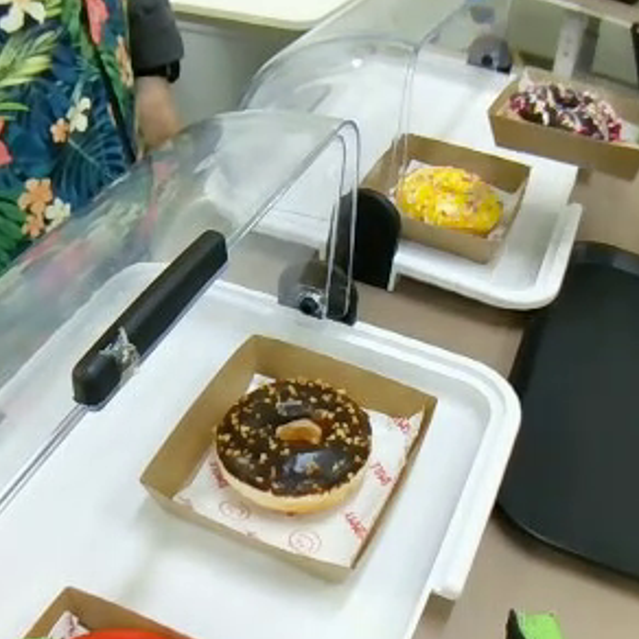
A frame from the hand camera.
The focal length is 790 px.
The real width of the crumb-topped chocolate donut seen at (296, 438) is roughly 3.6 in.
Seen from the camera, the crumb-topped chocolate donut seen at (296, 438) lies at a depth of 18.3 in.
